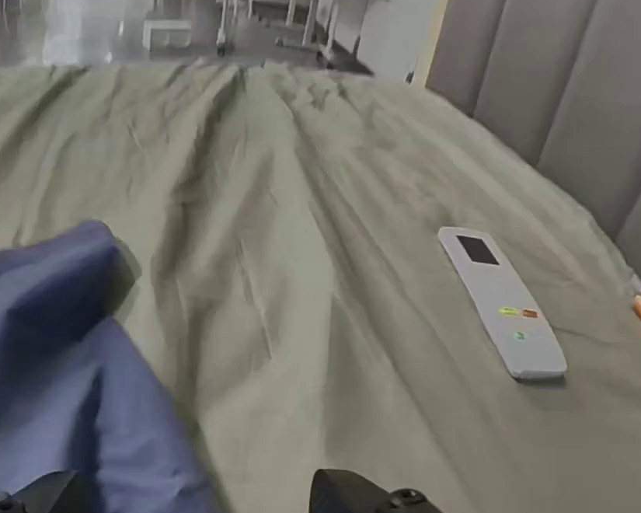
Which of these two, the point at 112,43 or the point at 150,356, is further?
the point at 112,43

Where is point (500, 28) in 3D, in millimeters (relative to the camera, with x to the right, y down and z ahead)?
(297, -347, 609)

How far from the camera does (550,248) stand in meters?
0.418

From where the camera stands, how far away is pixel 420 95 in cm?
75.0

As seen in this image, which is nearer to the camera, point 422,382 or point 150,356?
point 150,356

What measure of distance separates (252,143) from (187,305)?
0.775 ft

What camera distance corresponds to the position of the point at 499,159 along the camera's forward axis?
565mm

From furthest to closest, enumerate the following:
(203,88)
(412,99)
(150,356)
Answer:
1. (412,99)
2. (203,88)
3. (150,356)

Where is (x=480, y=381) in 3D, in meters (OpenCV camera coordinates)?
(0.099, 0.072, 0.253)

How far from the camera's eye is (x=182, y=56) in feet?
8.180

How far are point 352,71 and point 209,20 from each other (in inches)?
68.37

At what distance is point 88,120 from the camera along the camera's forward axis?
401 millimetres

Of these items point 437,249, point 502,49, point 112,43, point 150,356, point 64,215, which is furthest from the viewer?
point 112,43

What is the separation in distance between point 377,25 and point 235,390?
303.1 centimetres

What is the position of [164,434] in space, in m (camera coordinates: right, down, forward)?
(-0.060, 0.072, 0.159)

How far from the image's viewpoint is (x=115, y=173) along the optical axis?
0.329m

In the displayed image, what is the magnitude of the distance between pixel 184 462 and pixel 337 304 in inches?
5.56

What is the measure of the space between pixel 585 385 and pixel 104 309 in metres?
0.322

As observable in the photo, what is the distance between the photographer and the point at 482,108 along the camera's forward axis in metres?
0.673

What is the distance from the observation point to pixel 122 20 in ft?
10.759

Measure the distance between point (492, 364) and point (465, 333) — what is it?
2.8 centimetres

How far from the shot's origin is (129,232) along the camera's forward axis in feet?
0.896

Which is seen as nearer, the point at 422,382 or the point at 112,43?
the point at 422,382
